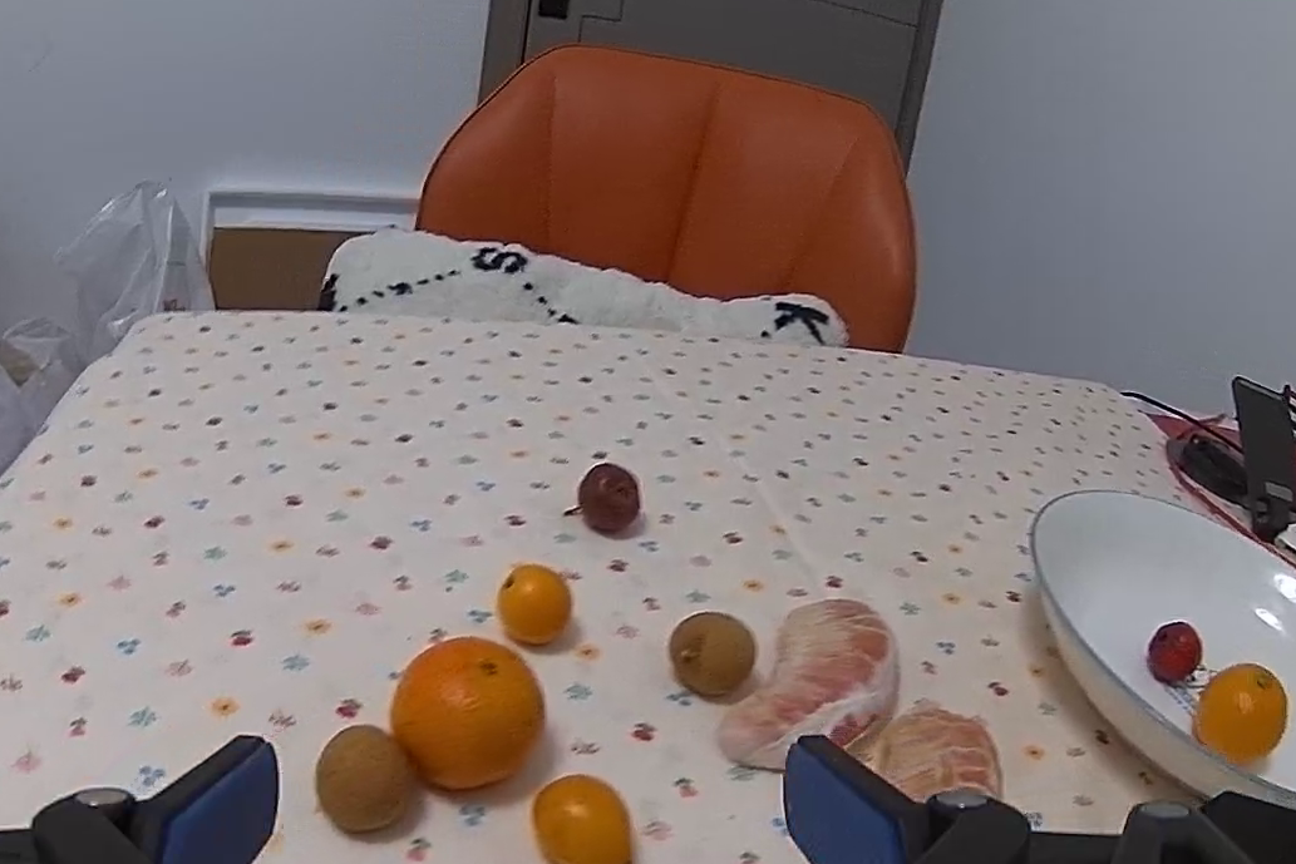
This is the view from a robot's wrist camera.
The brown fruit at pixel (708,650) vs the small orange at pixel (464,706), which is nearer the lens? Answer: small orange
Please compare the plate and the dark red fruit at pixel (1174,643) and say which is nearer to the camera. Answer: dark red fruit
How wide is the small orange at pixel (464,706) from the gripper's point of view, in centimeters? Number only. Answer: 3.8
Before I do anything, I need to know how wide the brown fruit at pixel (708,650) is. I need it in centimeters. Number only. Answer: 2.8
